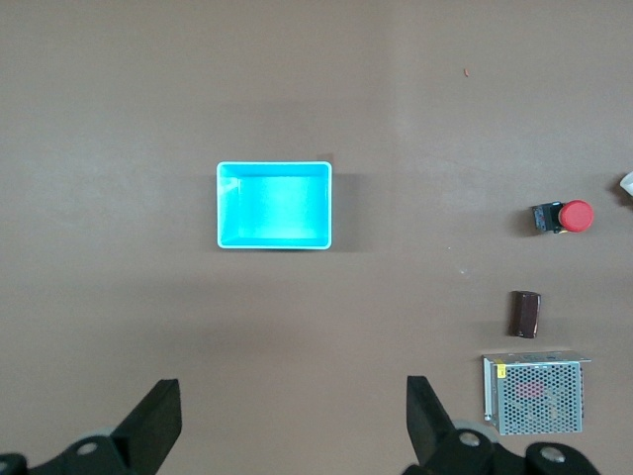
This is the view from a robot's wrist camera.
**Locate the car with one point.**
I'd need a view that shows the car, and this one doesn't.

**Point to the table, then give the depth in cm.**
(293, 406), 57 cm

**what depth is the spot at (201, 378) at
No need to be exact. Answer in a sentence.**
The depth at the spot at (201, 378) is 57 cm.

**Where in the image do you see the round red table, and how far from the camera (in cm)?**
I'd need a view that shows the round red table, and this one doesn't.

